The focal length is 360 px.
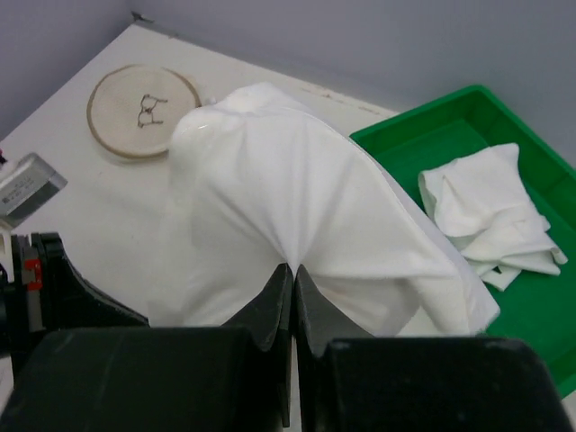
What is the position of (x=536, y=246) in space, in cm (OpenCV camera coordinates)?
(28.6, 2.9, 41.5)

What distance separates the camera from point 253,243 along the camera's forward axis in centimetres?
16.1

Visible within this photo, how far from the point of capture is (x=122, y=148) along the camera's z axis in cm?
50.8

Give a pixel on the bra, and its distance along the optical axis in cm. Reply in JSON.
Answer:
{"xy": [288, 189], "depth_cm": 15.9}

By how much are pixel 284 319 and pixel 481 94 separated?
1.851ft

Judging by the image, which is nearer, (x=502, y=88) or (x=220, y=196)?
(x=220, y=196)

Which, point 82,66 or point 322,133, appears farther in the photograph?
point 82,66

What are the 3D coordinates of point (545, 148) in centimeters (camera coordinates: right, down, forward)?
(34.1, -10.0, 47.6)

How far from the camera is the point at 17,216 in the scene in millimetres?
205

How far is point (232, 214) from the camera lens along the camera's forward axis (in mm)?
163

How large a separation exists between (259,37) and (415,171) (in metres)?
0.37

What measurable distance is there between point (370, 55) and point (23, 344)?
1.876ft

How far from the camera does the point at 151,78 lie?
1.798ft

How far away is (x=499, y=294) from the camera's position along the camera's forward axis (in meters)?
0.44

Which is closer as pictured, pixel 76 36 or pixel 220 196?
pixel 220 196

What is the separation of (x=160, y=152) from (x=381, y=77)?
1.236ft

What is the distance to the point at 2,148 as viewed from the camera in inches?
21.15

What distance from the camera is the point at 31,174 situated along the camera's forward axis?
0.20 m
